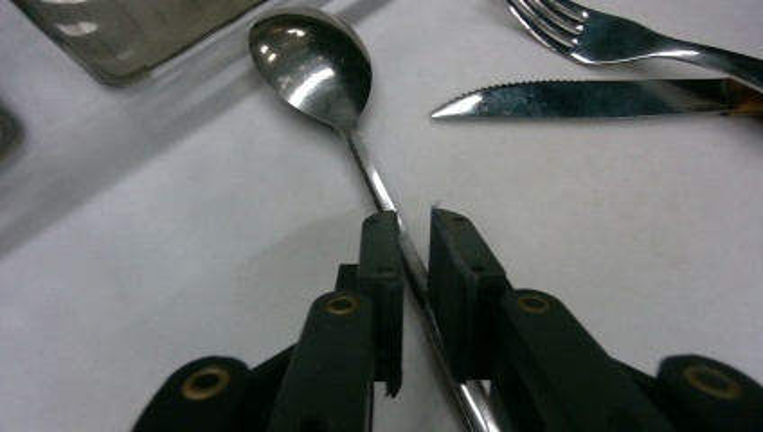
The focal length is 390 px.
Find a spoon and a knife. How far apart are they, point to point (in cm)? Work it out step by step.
Spoon: pixel (306, 47), depth ≈ 12.4 cm
Knife: pixel (542, 99), depth ≈ 13.3 cm
Offset across the image ≈ 8.0 cm
Depth offset = 13.3 - 12.4 = 0.9 cm
Straight-line distance = √(offset across the image² + depth offset²) = √(8.0² + 0.9²) = 8.1 cm
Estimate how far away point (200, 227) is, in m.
0.116
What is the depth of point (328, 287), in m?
0.115
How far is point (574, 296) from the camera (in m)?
0.120
